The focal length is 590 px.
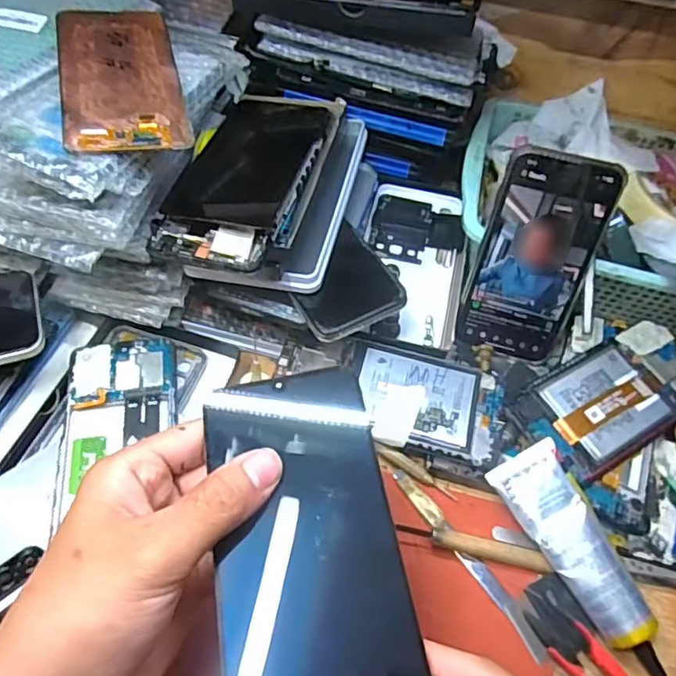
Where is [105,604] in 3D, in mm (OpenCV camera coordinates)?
(-82, 94, 200)

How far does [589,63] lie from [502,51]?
0.231ft

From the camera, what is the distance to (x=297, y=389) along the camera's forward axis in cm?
27.6

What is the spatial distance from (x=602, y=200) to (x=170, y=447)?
0.318 m

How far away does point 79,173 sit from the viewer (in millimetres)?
311

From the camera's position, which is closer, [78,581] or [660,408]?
[78,581]

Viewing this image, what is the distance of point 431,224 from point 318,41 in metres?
0.167

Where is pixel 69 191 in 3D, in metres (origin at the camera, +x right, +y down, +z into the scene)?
(-0.148, -0.081, 0.314)

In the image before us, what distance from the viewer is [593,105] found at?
506 millimetres

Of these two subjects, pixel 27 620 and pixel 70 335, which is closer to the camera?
pixel 27 620

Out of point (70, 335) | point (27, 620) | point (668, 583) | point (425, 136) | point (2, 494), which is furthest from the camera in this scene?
point (425, 136)

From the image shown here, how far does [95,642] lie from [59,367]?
0.260 meters

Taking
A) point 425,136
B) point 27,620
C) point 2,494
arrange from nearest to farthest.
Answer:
point 27,620
point 2,494
point 425,136

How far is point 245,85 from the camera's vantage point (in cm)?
51.0

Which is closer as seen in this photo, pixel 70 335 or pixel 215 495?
pixel 215 495

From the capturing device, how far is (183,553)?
0.216 meters

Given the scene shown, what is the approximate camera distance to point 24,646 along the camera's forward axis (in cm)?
19.6

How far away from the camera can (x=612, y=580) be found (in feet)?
1.121

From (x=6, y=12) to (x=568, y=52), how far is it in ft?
1.384

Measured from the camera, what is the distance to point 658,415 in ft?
1.339

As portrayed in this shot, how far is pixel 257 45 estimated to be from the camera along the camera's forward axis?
44.8 cm

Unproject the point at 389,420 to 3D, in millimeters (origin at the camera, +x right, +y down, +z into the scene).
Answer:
(34, 55, 391)

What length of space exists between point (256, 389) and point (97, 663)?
4.92 inches
